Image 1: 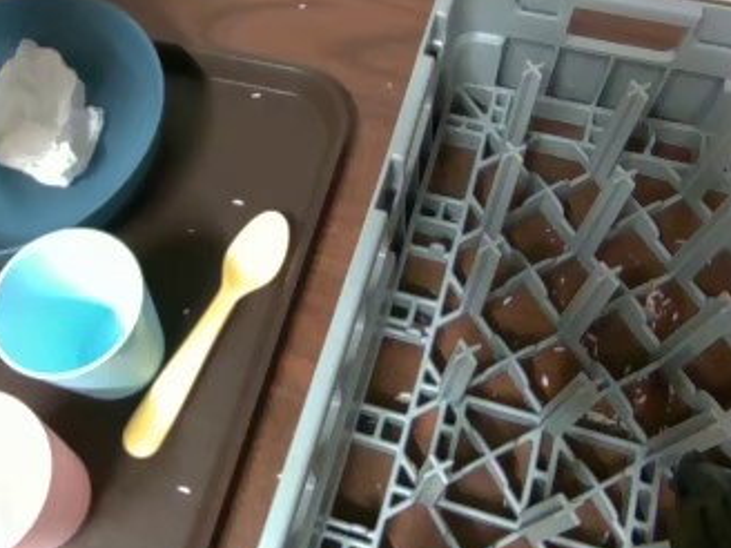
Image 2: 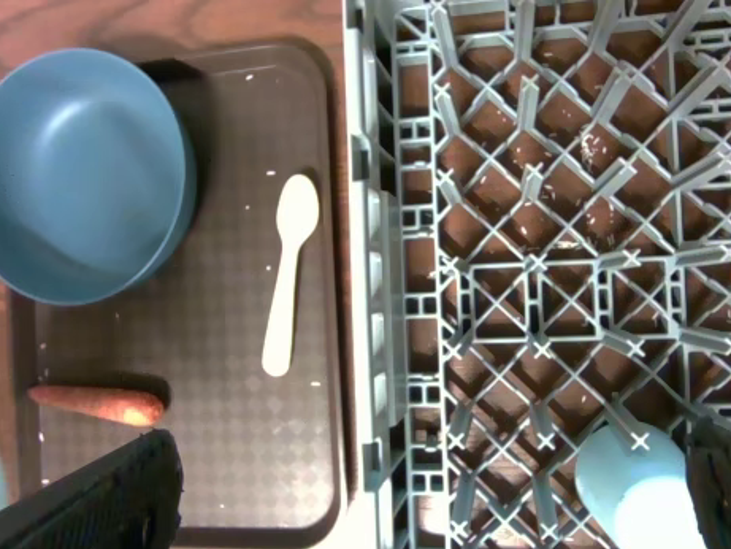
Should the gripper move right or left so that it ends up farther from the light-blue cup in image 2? Left.
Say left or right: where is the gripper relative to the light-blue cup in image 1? Right.
